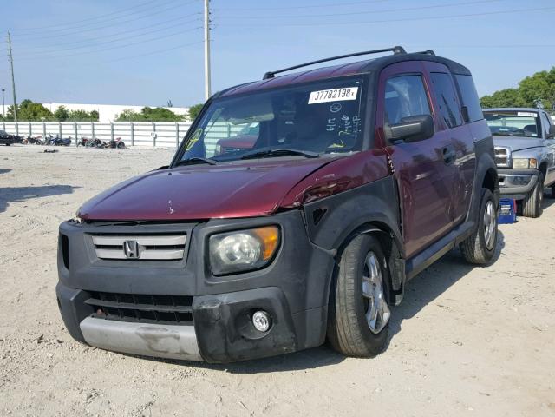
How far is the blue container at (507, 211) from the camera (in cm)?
846.1
